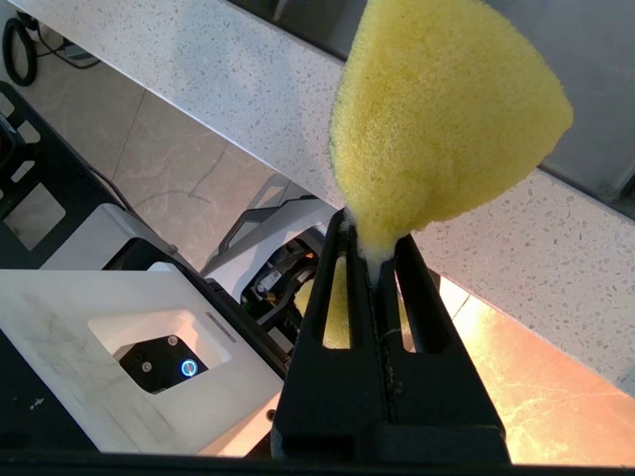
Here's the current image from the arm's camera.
Tell me if pixel [565, 241] is nearer to the camera than 160 mm. Write 1 for yes and 0 for no. 0
The sponge at [436, 119] and pixel [238, 425]: how much farther off is the second one? Roughly 207 mm
Depth of pixel [576, 262] from the viewer? Roughly 289 mm
Please give distance of pixel [392, 179] from the sponge at [436, 119]. Roughly 17 mm
Say the depth of pixel [53, 73]. Roughly 1602 mm
Work out which of pixel [460, 53] and pixel [199, 365] is closer to the camera. Pixel [460, 53]
From this vantage point, how far off is pixel [392, 179]? Roughly 101 mm
What's the spatial distance between pixel [460, 53] and pixel [53, 73]? Roughly 1908 mm
